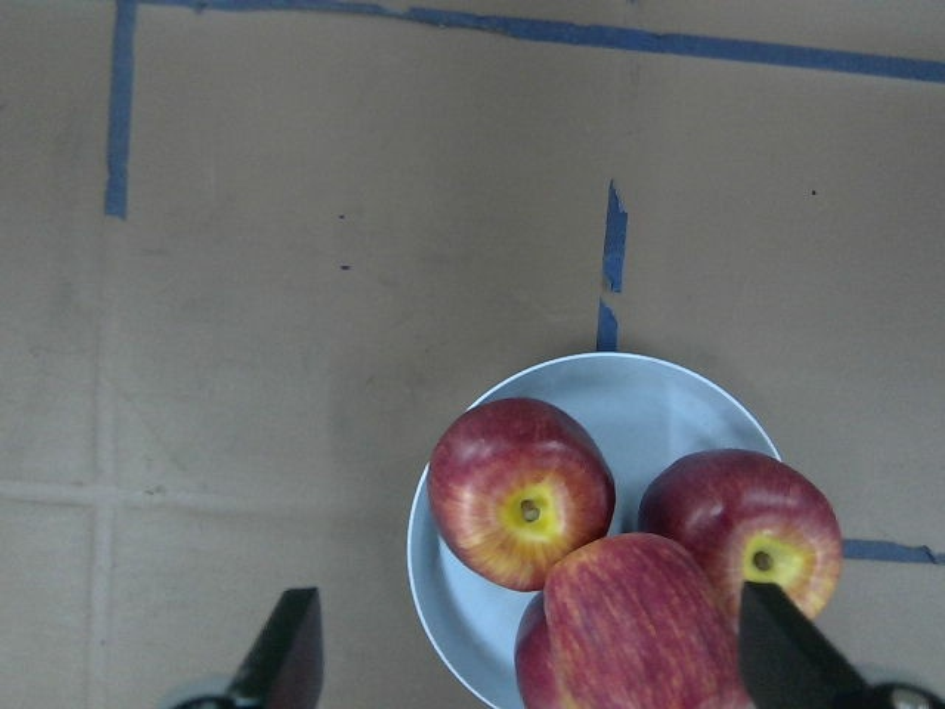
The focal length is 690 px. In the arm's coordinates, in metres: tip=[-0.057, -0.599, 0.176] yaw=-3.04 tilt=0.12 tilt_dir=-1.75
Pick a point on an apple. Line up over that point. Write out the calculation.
Apple: at (520, 480)
Going straight down, the gripper lands at: (499, 508)
Offset right in the picture ≈ 0.008 m
Offset up in the picture ≈ 0.010 m
Picture right, in the arm's axes = (cos(yaw), sin(yaw)) = (cos(-3.04), sin(-3.04)) = (-0.995, -0.101)
Picture up, in the arm's axes = (-sin(yaw), cos(yaw)) = (0.101, -0.995)
Move = offset right * picture right + offset up * picture up = 0.008 * (-0.995, -0.101) + 0.010 * (0.101, -0.995) = (-0.007, -0.011) m
Goal = tip + move = (-0.057, -0.599) + (-0.007, -0.011) = (-0.064, -0.610) m
Distance to move = sqrt((-0.007)^2 + (-0.011)^2) = 0.013 m
Lined up before moving (within 0.02 m)? 0.013 < 0.02, so yes
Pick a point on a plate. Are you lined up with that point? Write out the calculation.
Plate: at (647, 409)
Going straight down, the gripper lands at: (499, 508)
Offset right in the picture ≈ 0.075 m
Offset up in the picture ≈ 0.031 m
Picture right, in the arm's axes = (cos(yaw), sin(yaw)) = (cos(-3.04), sin(-3.04)) = (-0.995, -0.101)
Picture up, in the arm's axes = (-sin(yaw), cos(yaw)) = (0.101, -0.995)
Move = offset right * picture right + offset up * picture up = 0.075 * (-0.995, -0.101) + 0.031 * (0.101, -0.995) = (-0.071, -0.038) m
Goal = tip + move = (-0.057, -0.599) + (-0.071, -0.038) = (-0.128, -0.637) m
Distance to move = sqrt((-0.071)^2 + (-0.038)^2) = 0.081 m
Lined up (within 0.02 m)? 0.081 >= 0.02, so no
